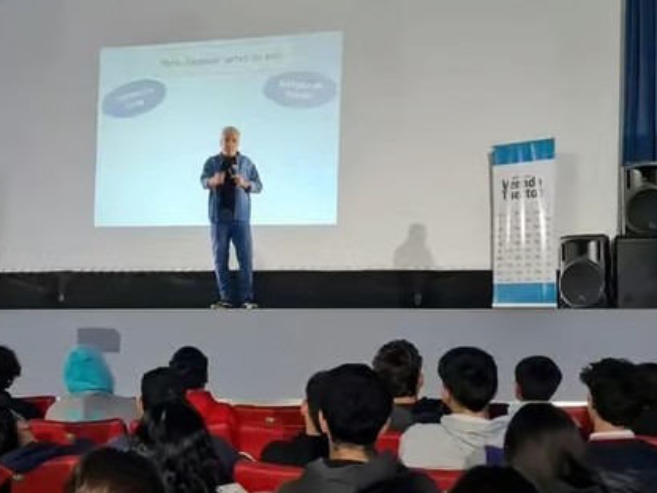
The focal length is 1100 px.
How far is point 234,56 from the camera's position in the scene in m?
8.19

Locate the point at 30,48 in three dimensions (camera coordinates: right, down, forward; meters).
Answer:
(-2.38, -1.59, 8.63)

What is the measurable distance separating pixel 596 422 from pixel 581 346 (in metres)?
3.22

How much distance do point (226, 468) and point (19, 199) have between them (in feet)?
20.5

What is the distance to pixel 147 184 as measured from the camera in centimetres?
822

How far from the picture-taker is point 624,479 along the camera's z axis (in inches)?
97.3

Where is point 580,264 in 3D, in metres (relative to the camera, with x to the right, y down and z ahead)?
(1.52, 0.11, 6.88)

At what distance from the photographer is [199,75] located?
26.9 feet

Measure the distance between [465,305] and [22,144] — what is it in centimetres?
366

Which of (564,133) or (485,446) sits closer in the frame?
(485,446)

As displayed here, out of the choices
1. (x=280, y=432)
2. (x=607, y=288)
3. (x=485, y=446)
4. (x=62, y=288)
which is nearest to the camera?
(x=485, y=446)

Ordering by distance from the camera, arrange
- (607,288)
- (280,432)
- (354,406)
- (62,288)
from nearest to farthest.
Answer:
1. (354,406)
2. (280,432)
3. (607,288)
4. (62,288)

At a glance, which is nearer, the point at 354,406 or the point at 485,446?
the point at 354,406

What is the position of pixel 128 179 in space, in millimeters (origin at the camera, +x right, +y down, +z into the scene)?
(-1520, -512, 8264)

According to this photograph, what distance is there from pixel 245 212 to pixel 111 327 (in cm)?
127

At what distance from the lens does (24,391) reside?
683 centimetres

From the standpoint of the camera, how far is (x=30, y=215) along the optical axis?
8.48m

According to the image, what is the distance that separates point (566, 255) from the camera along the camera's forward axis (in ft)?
22.9

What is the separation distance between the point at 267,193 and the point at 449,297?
1.50 meters

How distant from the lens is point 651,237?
22.6ft

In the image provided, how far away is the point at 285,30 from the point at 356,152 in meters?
1.08

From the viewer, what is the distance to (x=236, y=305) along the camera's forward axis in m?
7.48

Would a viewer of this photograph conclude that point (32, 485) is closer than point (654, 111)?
Yes
